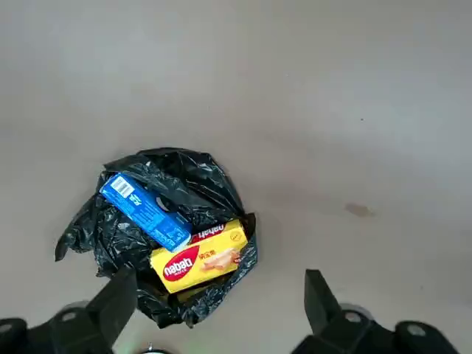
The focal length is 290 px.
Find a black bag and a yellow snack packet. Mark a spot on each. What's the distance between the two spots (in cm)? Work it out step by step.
Black bag: pixel (194, 187), depth ~ 53.8 cm
Yellow snack packet: pixel (210, 256), depth ~ 58.6 cm
Offset across the image ~ 14.4 cm
Depth offset = 58.6 - 53.8 = 4.8 cm
Total distance = sqrt(offset across the image**2 + depth offset**2) = sqrt(14.4**2 + 4.8**2) = 15.2 cm
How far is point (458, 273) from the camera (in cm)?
67.6
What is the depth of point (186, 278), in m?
0.598
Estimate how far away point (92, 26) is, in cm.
48.4
